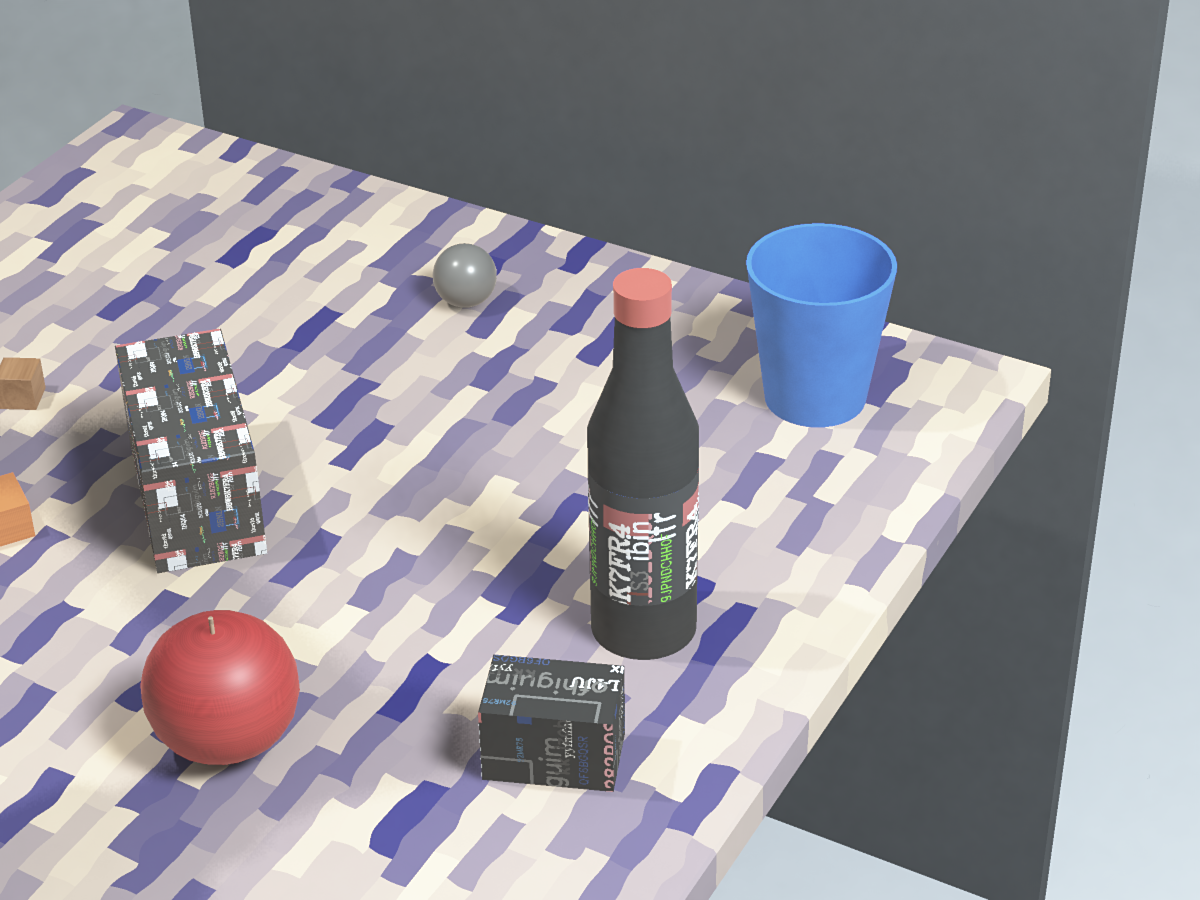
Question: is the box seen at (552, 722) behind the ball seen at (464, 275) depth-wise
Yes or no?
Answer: no

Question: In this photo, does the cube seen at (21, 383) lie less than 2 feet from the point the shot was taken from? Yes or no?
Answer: no

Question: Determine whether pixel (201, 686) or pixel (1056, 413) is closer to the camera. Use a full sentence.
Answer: Of the two, pixel (201, 686) and pixel (1056, 413), the one nearest the camera is pixel (201, 686).

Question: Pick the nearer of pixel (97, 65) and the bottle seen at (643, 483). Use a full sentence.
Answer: Weighing pixel (97, 65) against the bottle seen at (643, 483) for camera distance, the nearer is the bottle seen at (643, 483).

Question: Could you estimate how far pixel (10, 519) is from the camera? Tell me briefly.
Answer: Pixel (10, 519) appears at a camera distance of 4.8 feet.

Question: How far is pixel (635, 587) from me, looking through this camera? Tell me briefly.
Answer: Pixel (635, 587) appears at a camera distance of 4.4 feet.

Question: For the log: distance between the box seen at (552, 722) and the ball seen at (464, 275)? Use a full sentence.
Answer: From the box seen at (552, 722) to the ball seen at (464, 275) it is 1.5 feet.

